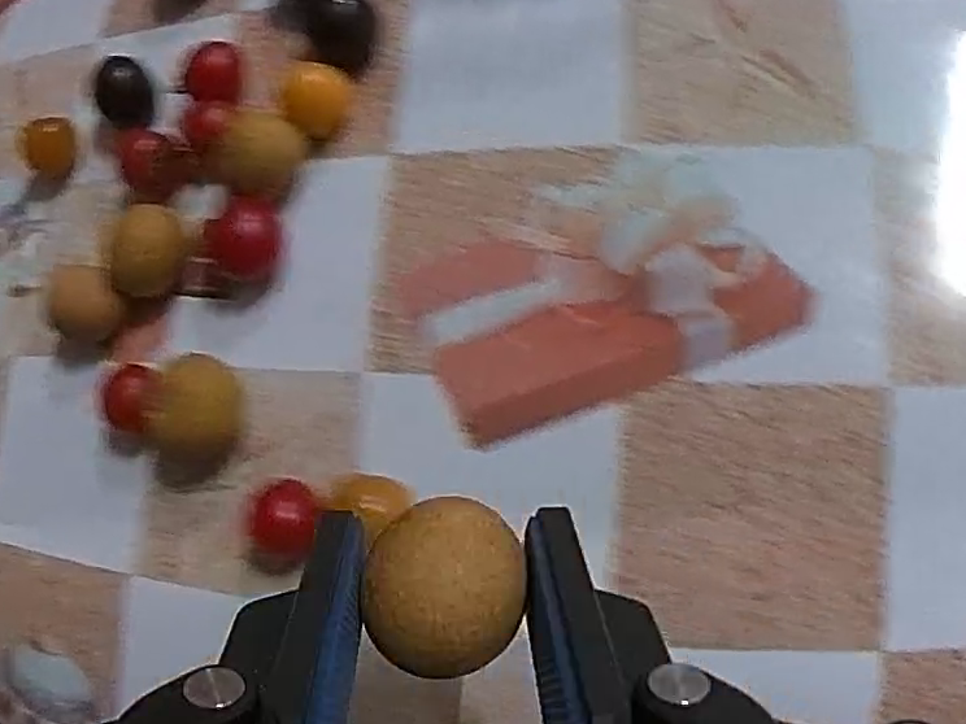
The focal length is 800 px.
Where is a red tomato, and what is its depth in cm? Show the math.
Position in the image: (282, 513)
Endpoints: (274, 556), (293, 479)
Size in pixels = √((293 - 274)² + (556 - 479)²) = 79 px
True size ≈ 2.0 cm
Distance from the camera = focal length × true size / size in pixels = 800 × 2.0 / 79 = 20.3 cm
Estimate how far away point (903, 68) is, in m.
0.190
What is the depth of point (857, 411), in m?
0.172
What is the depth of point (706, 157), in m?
0.200
